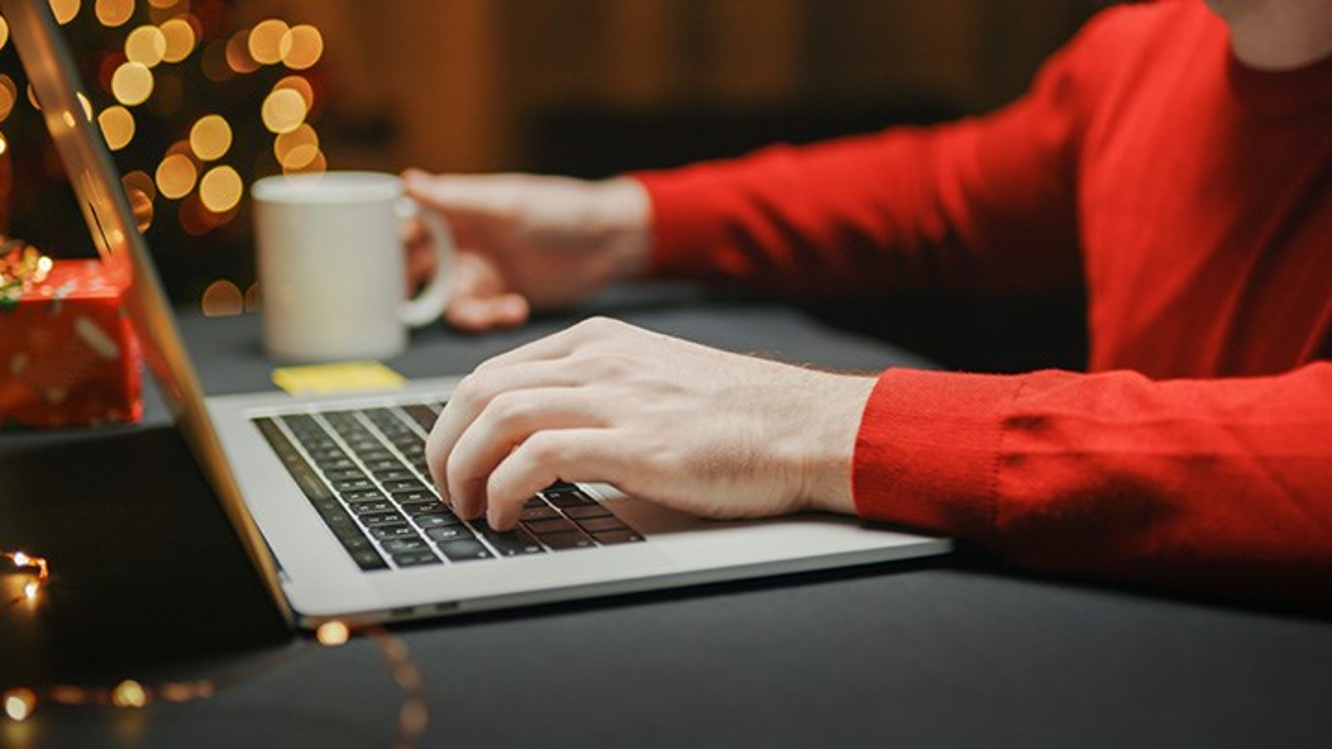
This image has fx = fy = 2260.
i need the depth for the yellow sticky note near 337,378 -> Estimated at 46.2 inches.
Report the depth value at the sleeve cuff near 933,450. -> I'd estimate 35.4 inches.
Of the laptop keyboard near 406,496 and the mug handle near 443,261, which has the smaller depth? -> I'd say the laptop keyboard.
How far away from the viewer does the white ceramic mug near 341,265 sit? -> About 47.7 inches.
